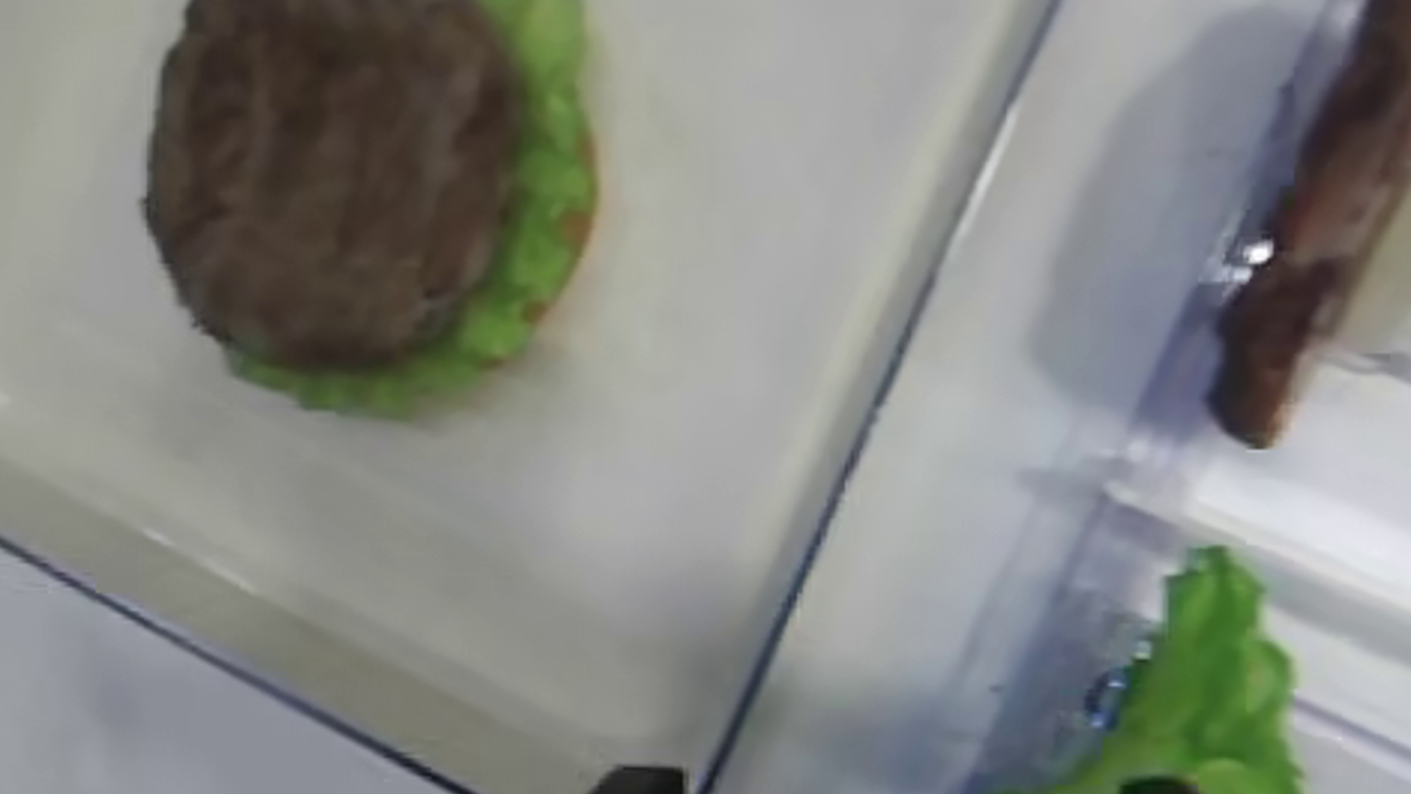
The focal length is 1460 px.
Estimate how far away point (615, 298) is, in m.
0.339
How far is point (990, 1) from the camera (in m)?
0.316
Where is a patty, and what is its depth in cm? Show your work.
Pixel: (343, 100)
Endpoints: (156, 126), (510, 185)
Size in pixels = √((510 - 156)² + (185 - 126)²) = 359 px
Actual size ≈ 8.2 cm
Distance from the camera = focal length · actual size / size in pixels = 1460 · 8.2 / 359 = 33.3 cm
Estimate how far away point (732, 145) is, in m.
0.331
